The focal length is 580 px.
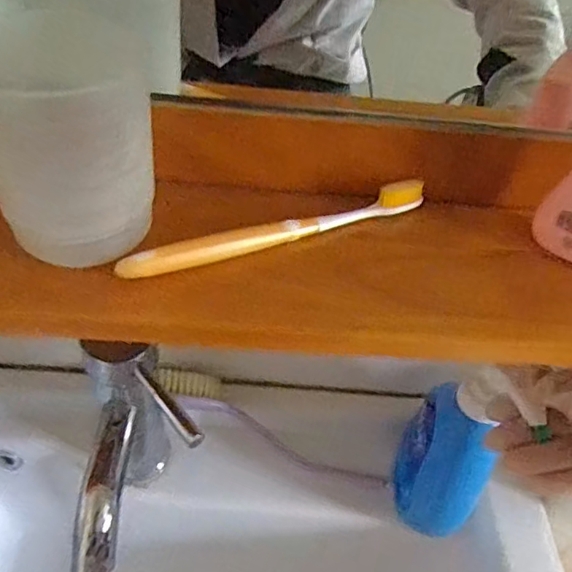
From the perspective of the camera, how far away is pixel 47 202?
270 millimetres

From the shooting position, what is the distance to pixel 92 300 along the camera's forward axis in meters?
0.29

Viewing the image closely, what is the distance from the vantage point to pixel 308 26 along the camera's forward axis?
73.2 centimetres

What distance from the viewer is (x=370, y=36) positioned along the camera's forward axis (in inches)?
34.77

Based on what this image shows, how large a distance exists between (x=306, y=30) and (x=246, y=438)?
0.51 meters

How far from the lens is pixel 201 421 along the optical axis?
527 mm

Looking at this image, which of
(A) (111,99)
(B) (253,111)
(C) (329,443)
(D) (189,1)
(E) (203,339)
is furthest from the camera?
(D) (189,1)

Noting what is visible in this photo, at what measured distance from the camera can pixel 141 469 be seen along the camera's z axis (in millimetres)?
505

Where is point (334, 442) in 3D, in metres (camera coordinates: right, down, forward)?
(0.046, 0.149, 0.554)

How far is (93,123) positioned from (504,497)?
0.44 meters

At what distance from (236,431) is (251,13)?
1.647 ft

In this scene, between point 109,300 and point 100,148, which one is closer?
point 100,148

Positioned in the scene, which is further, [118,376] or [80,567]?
[118,376]

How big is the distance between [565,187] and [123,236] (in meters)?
0.24

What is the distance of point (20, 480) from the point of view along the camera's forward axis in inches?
22.22

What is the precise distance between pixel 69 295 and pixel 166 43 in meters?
0.17

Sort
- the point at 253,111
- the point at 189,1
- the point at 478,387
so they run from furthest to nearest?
1. the point at 189,1
2. the point at 478,387
3. the point at 253,111

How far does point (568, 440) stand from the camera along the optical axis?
366mm

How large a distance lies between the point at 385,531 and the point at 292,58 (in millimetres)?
593

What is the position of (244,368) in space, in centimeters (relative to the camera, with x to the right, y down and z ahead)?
(-3.9, 7.6, 53.7)

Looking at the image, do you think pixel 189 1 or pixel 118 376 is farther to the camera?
pixel 189 1

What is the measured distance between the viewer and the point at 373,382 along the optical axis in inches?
21.56

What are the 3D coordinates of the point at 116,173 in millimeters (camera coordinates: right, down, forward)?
(-78, -52, 265)
